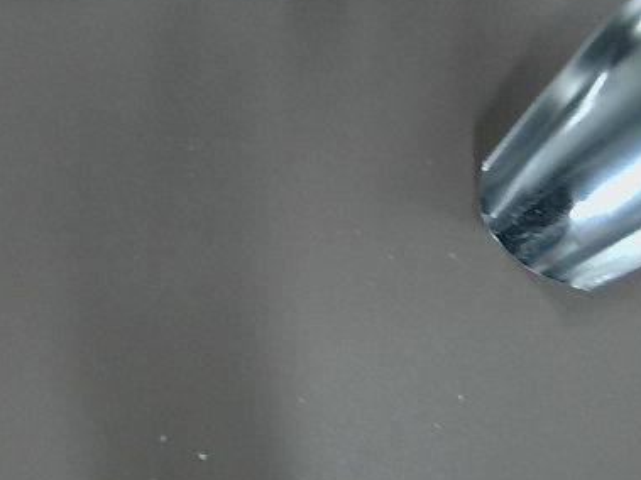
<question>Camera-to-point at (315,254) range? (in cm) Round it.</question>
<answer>35 cm</answer>
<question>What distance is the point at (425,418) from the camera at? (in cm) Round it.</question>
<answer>35 cm</answer>
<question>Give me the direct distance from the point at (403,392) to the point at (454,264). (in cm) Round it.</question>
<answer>6 cm</answer>
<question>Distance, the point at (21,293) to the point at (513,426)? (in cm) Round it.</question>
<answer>23 cm</answer>
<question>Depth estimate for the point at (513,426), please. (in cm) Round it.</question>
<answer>35 cm</answer>
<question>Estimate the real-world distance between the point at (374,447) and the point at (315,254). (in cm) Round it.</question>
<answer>9 cm</answer>
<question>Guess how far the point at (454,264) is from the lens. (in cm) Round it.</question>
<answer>34 cm</answer>
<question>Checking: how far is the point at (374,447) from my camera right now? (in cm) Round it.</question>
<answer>35 cm</answer>
